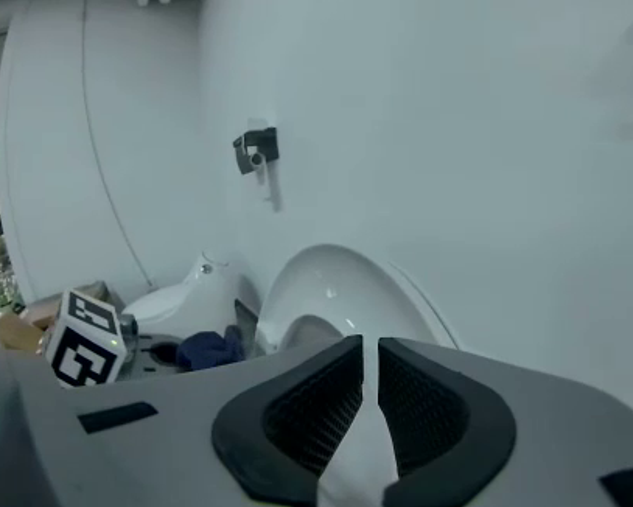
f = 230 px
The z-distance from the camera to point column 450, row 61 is 271 mm.
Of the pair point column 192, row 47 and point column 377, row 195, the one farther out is point column 192, row 47.
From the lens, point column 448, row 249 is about 396 mm away.
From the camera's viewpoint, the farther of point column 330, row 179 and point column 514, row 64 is point column 330, row 179.
